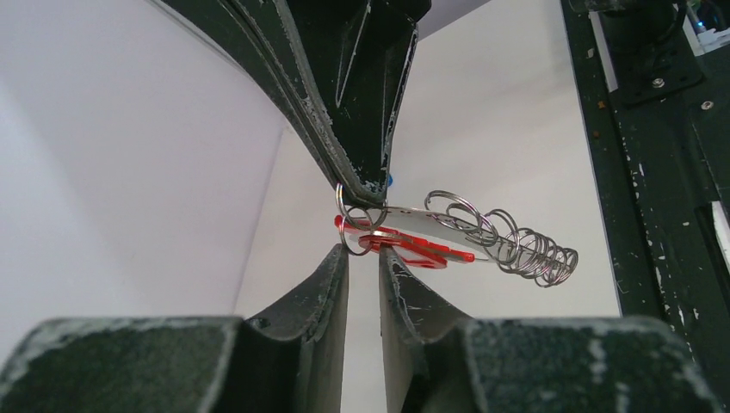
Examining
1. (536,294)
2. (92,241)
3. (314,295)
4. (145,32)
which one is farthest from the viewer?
(145,32)

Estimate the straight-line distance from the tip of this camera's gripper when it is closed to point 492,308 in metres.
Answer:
0.34

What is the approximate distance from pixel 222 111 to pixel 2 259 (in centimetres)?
50.3

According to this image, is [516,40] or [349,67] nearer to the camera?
[349,67]

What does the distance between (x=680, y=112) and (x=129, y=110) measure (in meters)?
0.88

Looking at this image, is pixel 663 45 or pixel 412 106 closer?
pixel 663 45

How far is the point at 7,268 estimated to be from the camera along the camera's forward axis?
1.801 feet

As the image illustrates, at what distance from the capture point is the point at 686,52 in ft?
1.32

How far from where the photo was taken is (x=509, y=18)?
62.6 centimetres

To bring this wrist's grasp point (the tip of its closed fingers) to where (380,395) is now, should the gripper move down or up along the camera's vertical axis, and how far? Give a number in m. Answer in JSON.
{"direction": "down", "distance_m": 0.228}

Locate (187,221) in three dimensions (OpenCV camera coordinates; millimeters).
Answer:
(-377, 28, 772)

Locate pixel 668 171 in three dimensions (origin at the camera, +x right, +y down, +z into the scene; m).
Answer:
(0.306, -0.037, 0.371)

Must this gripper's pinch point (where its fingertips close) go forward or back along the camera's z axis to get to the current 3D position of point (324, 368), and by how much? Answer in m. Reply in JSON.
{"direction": "back", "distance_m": 0.084}

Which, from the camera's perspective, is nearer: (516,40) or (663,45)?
(663,45)

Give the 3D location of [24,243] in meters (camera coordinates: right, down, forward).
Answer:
(-0.531, 0.054, 0.569)

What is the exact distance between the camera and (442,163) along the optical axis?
587 mm

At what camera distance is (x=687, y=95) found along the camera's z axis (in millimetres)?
389

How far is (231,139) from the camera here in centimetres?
89.8

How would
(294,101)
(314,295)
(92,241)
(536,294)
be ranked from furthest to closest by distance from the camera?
(92,241), (536,294), (294,101), (314,295)

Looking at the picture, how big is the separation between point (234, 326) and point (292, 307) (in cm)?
5.2

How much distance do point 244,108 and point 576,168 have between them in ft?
2.58

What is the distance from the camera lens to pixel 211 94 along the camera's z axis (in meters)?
0.88

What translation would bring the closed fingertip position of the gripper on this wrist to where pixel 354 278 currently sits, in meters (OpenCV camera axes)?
(-0.019, 0.097, 0.455)

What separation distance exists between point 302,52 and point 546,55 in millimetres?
537

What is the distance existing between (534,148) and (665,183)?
155 mm

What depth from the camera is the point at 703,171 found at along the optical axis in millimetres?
352

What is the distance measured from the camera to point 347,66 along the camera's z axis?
0.447 ft
